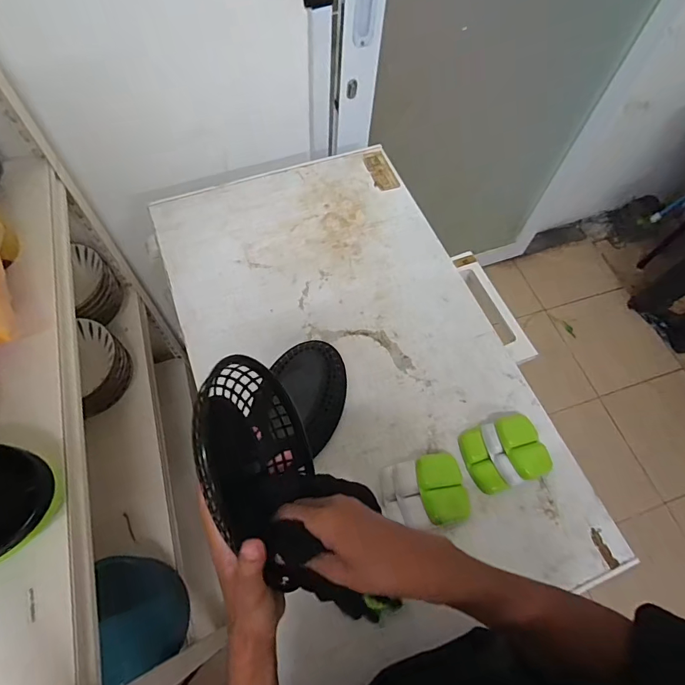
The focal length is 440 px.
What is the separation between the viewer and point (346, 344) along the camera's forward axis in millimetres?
750

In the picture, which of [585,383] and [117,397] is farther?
[585,383]

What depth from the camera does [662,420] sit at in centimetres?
158.5

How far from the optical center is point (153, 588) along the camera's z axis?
2.504 feet

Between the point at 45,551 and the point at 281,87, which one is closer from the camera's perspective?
the point at 45,551

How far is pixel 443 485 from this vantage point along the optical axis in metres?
0.623

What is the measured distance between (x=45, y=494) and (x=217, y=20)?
2.802ft

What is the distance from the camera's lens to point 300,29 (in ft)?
2.738

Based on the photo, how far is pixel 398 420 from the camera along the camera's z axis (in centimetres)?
69.5

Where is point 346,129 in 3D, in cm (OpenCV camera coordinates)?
(0.8, -49.3, 101.1)

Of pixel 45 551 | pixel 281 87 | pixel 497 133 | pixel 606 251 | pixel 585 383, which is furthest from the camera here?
pixel 606 251

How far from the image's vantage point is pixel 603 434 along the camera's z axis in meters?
1.599

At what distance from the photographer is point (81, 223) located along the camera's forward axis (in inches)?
37.43

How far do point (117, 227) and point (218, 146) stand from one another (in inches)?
12.37

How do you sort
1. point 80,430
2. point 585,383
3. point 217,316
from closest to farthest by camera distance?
point 80,430 → point 217,316 → point 585,383

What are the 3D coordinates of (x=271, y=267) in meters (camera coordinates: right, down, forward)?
(-0.133, -0.140, 0.814)

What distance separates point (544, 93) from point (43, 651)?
1558 mm

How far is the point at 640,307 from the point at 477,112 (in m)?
1.086

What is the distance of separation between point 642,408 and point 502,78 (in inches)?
48.74

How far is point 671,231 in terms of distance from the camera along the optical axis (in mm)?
1777

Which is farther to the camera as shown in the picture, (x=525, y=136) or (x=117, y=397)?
(x=525, y=136)

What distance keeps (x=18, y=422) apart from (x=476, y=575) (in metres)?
0.573

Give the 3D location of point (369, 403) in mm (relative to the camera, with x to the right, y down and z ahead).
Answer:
(44, 99, 702)
